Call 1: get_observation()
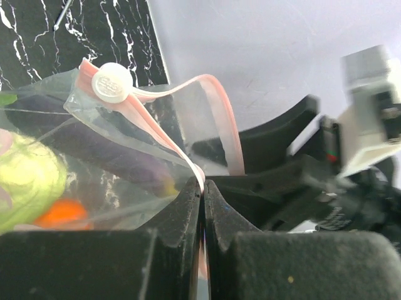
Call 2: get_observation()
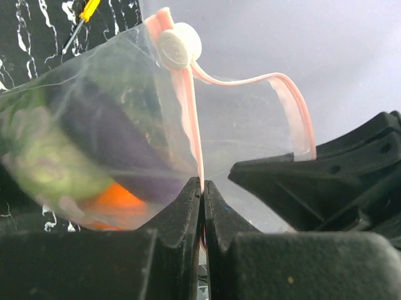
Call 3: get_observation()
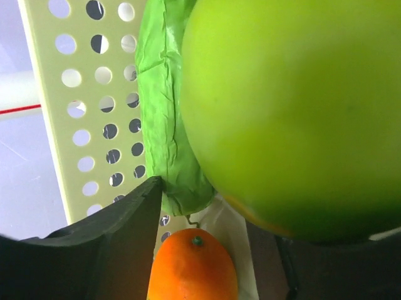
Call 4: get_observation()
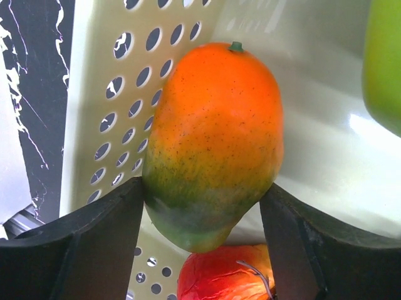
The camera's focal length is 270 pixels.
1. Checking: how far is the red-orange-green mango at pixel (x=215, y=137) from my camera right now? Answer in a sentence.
The estimated depth of the red-orange-green mango at pixel (x=215, y=137) from the camera is 10.6 cm.
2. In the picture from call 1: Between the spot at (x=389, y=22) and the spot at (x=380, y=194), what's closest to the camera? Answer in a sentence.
Between the spot at (x=389, y=22) and the spot at (x=380, y=194), the lens is nearest to the spot at (x=380, y=194).
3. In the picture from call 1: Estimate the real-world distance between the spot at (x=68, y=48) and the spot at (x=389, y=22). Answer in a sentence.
Measured point to point, the spot at (x=68, y=48) and the spot at (x=389, y=22) are 57.3 cm apart.
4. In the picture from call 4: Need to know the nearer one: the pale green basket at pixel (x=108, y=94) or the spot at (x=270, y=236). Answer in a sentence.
Checking the pale green basket at pixel (x=108, y=94) against the spot at (x=270, y=236), the one with less depth is the pale green basket at pixel (x=108, y=94).
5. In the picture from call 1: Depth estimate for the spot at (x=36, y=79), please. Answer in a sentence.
Relative to the camera, the spot at (x=36, y=79) sits at a depth of 40.0 cm.
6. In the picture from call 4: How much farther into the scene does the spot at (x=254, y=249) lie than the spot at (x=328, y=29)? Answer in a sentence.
With the spot at (x=328, y=29) set to zero depth, the spot at (x=254, y=249) sits at 6.5 cm.
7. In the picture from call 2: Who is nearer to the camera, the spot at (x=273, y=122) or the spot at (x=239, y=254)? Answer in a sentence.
Comparing the spot at (x=273, y=122) with the spot at (x=239, y=254), the nearer to the camera is the spot at (x=239, y=254).
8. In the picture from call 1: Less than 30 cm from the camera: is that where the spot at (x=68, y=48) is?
No.
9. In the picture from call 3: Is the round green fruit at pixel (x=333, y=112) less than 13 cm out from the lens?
Yes.
